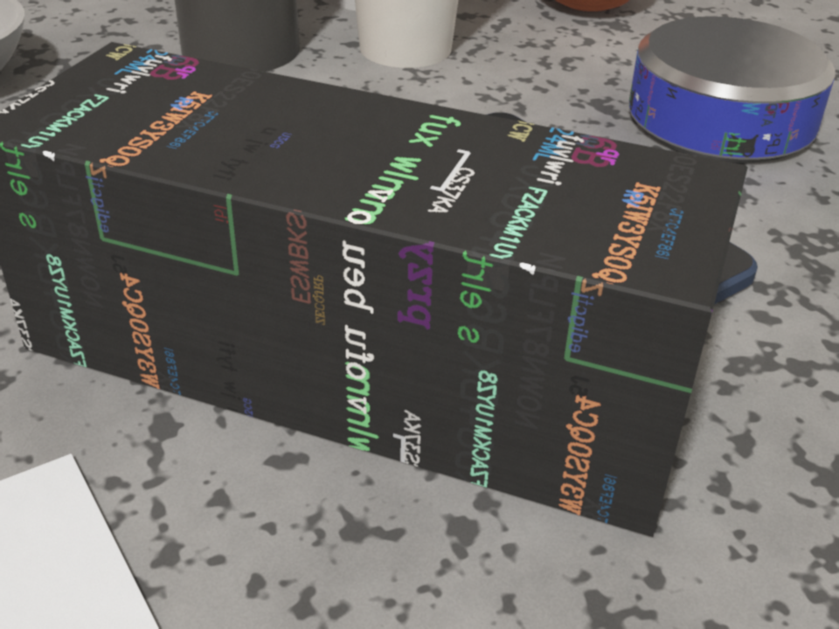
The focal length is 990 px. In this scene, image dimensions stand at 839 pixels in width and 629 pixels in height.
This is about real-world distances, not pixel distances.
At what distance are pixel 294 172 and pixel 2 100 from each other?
0.859ft

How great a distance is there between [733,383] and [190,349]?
170 millimetres

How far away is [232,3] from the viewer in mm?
464

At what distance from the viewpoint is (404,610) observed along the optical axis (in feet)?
0.810

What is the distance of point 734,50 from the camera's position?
0.437 meters

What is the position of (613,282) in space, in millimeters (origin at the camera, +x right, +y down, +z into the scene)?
(44, -7, 225)

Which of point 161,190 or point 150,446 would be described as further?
point 150,446

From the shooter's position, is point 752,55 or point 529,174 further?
point 752,55

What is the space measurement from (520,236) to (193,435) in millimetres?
119

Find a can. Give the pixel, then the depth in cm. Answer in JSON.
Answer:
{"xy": [730, 88], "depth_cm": 40.8}

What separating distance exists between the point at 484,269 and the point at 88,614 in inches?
5.01

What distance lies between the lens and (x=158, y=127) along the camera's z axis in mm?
278

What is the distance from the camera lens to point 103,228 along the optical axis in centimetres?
27.4

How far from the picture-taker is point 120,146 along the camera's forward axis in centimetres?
26.9

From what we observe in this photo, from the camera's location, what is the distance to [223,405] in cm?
30.0

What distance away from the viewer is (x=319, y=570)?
25.6 centimetres

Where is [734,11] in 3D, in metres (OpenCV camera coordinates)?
(0.180, -0.173, 0.567)

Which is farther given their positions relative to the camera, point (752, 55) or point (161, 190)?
point (752, 55)
